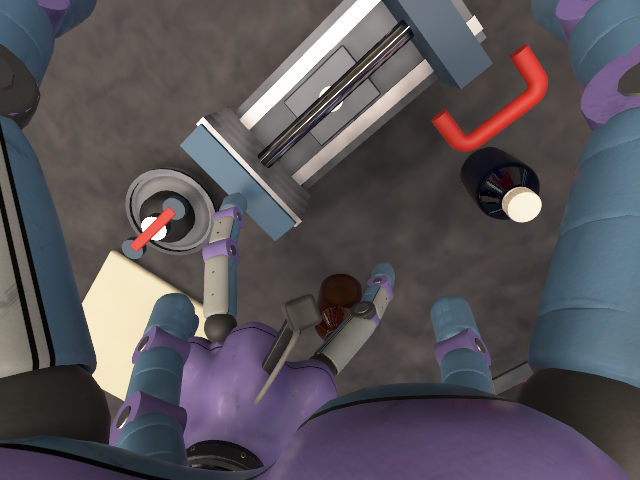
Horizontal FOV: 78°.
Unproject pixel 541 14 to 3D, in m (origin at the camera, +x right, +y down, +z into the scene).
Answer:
(0.065, -0.066, 0.117)

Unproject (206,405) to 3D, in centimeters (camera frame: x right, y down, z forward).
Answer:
(-7.2, 10.5, 25.1)

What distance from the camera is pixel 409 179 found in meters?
0.518

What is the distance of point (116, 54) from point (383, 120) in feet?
1.099

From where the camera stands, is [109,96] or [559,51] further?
[109,96]

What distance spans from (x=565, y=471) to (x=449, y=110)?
1.646 feet

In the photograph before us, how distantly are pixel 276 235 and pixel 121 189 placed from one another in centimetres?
28.8

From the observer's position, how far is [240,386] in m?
0.245

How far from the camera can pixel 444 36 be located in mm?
319

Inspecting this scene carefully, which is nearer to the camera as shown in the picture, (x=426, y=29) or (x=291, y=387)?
(x=291, y=387)

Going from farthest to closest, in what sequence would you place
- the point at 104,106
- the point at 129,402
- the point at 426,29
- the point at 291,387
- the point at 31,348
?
the point at 104,106, the point at 426,29, the point at 291,387, the point at 129,402, the point at 31,348

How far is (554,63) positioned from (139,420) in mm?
521

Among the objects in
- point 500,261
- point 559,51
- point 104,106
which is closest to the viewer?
point 559,51

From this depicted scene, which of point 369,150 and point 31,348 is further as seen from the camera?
point 369,150

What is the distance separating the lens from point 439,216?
53.6 centimetres

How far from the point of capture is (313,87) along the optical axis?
1.299 feet

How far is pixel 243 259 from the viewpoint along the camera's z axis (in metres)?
0.591

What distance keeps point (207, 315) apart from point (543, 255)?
1.540 ft

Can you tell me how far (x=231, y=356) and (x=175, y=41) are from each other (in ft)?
1.300

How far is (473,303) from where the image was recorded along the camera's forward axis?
58.9 centimetres

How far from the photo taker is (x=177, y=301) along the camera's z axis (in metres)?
0.210

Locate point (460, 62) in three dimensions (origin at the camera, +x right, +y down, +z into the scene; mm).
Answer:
(115, -146, 326)

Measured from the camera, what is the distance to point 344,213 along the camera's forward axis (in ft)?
1.792
